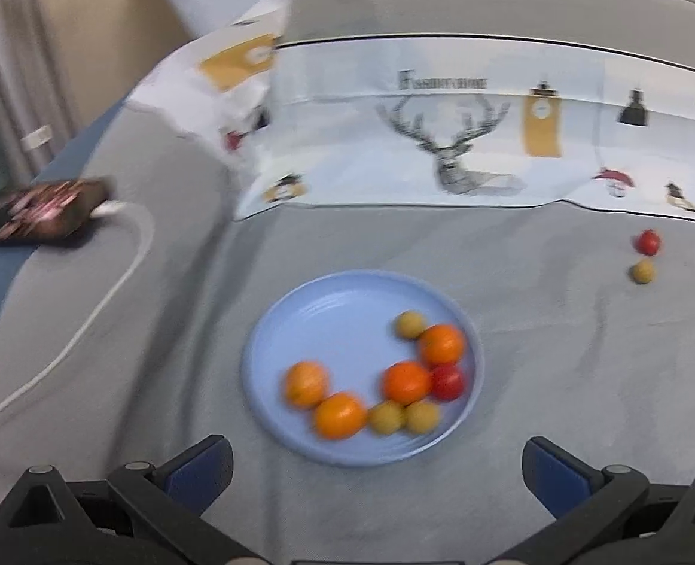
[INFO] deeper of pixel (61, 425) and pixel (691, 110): pixel (691, 110)
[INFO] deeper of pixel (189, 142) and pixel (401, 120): pixel (401, 120)
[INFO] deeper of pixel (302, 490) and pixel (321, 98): pixel (321, 98)
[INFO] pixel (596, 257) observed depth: 472 millimetres
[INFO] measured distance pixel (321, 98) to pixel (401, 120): 123 millimetres
